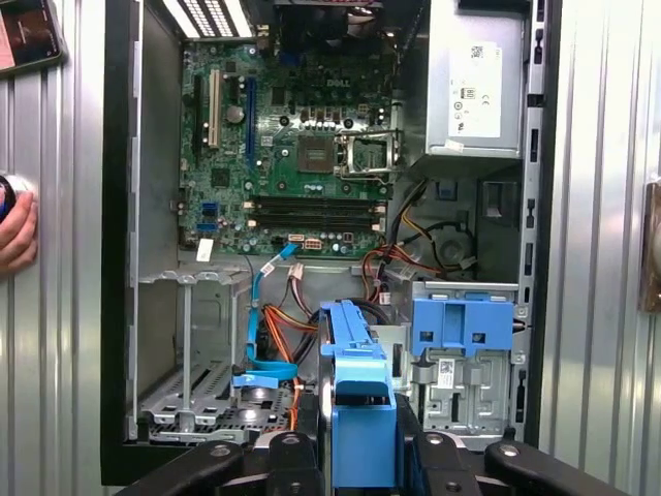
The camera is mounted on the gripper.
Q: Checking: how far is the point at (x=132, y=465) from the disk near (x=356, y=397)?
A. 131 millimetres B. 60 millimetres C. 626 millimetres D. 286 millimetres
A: D.
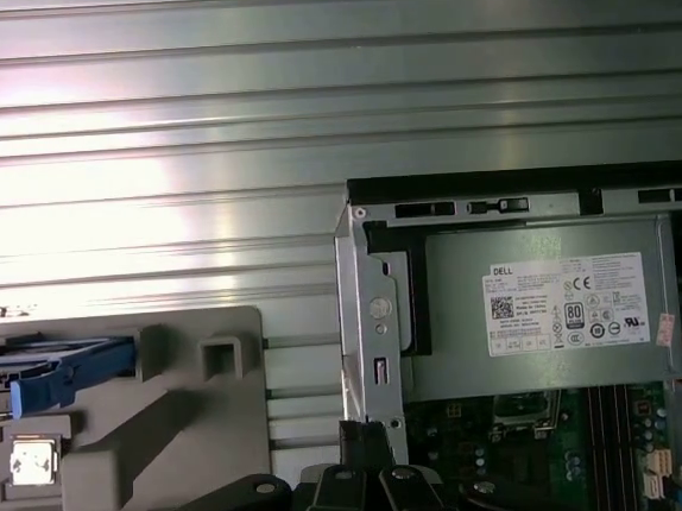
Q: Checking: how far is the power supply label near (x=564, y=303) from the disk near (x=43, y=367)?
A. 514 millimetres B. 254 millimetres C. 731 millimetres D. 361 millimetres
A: B.
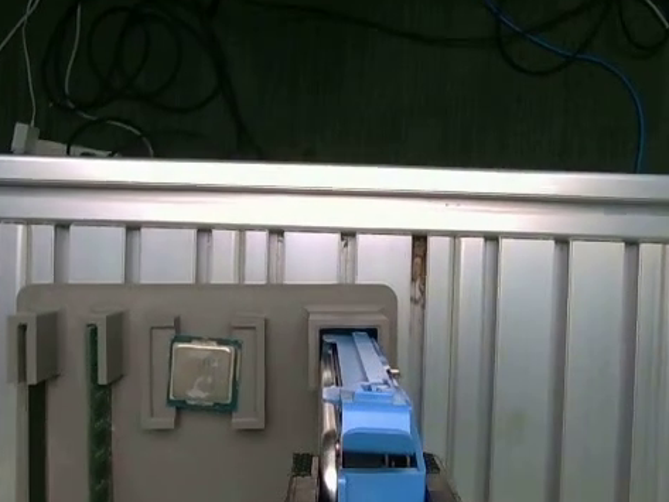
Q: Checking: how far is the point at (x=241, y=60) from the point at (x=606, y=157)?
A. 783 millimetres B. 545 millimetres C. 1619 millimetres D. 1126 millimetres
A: A.
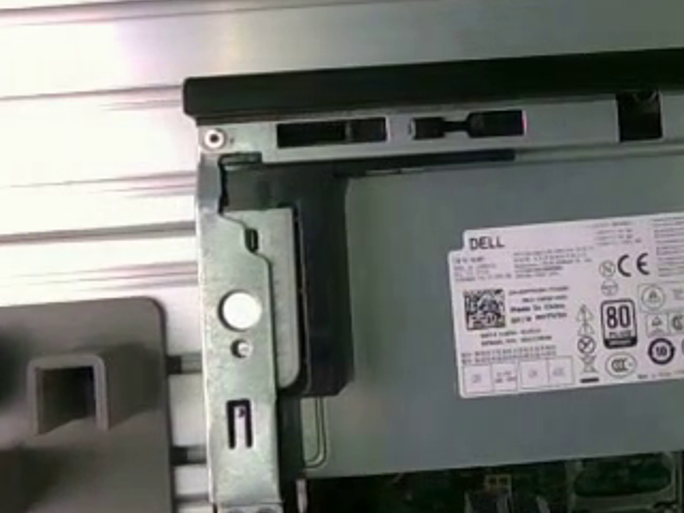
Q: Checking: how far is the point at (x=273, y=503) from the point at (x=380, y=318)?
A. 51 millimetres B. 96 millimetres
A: A.
